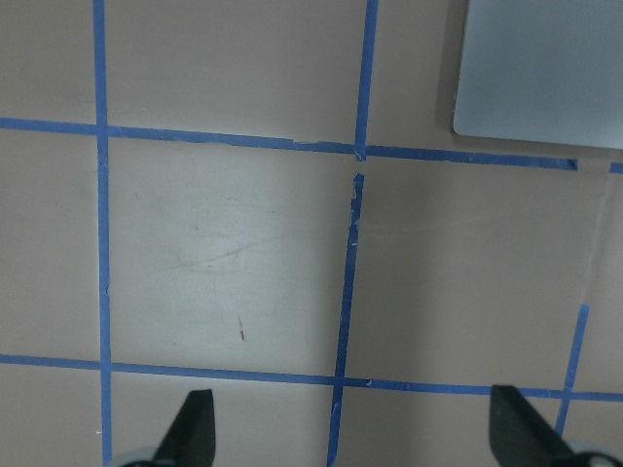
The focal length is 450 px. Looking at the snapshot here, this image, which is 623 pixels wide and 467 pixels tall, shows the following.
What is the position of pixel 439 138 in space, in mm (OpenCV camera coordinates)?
(118, -91, 423)

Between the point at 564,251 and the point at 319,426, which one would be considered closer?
the point at 564,251

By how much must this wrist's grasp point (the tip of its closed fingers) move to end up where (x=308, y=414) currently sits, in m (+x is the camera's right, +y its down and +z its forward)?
(-0.019, 0.135, 0.322)

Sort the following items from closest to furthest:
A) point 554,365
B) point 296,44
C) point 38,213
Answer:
1. point 296,44
2. point 38,213
3. point 554,365

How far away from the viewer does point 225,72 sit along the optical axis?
1.345 ft

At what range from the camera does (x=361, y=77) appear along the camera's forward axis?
1.350 feet

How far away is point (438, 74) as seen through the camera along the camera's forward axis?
411mm

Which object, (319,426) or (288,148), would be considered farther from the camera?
(319,426)

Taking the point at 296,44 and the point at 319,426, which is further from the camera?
the point at 319,426

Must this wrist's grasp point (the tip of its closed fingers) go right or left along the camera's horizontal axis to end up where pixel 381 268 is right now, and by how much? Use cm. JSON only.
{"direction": "right", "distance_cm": 5.4}

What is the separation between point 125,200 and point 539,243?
40.6 cm

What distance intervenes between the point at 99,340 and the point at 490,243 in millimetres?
406

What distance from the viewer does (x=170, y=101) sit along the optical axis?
0.415 metres

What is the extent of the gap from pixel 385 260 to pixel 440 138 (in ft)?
0.417

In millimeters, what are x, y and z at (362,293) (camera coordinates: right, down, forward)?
(49, 58, 455)

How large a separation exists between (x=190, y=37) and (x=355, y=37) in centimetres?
14.8

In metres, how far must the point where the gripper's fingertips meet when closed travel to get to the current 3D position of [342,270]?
0.291

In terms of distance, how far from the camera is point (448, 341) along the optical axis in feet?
1.528

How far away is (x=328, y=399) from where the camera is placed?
47.9 centimetres

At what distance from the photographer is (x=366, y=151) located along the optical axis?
1.397 ft

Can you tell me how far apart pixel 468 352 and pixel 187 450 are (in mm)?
407

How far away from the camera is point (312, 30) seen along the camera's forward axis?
403 mm

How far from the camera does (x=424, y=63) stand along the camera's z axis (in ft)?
1.344

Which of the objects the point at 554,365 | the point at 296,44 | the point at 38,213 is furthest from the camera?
the point at 554,365

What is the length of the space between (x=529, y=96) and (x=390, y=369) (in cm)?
29.7

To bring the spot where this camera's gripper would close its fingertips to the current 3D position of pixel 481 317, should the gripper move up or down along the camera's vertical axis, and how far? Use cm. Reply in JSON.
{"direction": "down", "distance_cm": 2.7}

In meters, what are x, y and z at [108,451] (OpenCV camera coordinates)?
(-0.224, 0.236, 0.491)
